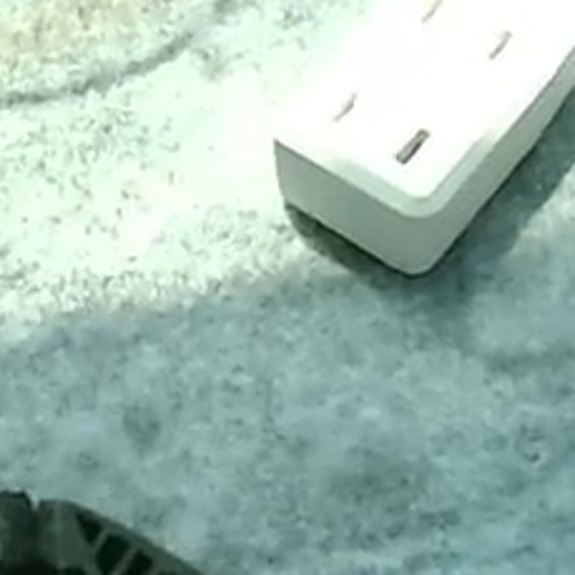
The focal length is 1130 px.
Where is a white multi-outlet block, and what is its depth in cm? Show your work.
Position in the image: (440, 91)
Opposite edges: (362, 28), (520, 157)
Size in pixels = √((520 − 362)² + (157 − 28)²) = 204 px
Actual size ≈ 3.1 cm
Depth = focal length × actual size ÷ size in pixels = 1130 × 3.1 ÷ 204 = 17.2 cm
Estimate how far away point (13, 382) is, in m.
0.181
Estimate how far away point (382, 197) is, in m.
0.161
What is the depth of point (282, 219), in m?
0.185
